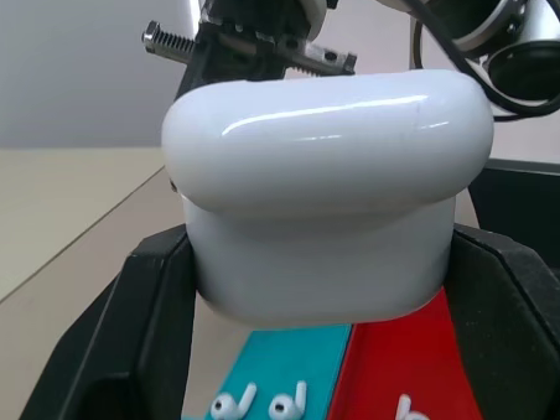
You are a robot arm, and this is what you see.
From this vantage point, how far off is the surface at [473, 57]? Approximately 34.0 cm.
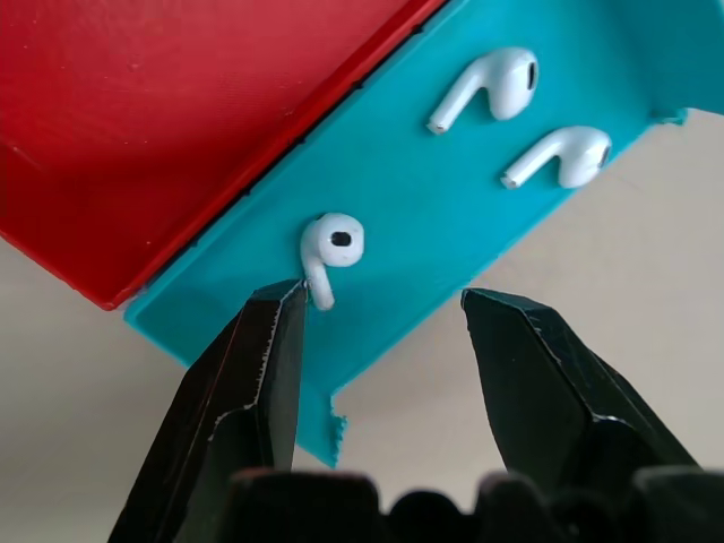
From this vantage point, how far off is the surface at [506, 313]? Approximately 8.5 cm.
